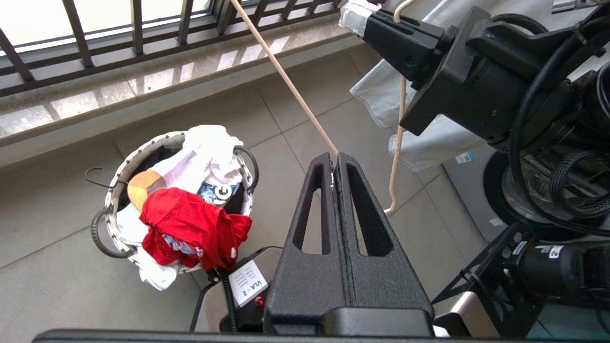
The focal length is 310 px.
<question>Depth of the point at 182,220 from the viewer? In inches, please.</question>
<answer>Somewhere near 29.3 inches.</answer>
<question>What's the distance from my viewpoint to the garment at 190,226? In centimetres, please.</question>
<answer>Roughly 74.7 centimetres.</answer>
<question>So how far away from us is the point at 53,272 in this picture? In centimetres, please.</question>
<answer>Approximately 96.9 centimetres.</answer>
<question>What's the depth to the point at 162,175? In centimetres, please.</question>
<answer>The camera is 82.0 centimetres from the point at 162,175.</answer>
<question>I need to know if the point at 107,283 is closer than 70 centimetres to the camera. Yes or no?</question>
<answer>No</answer>
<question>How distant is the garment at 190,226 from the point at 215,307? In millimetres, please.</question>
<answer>I get 306 millimetres.</answer>
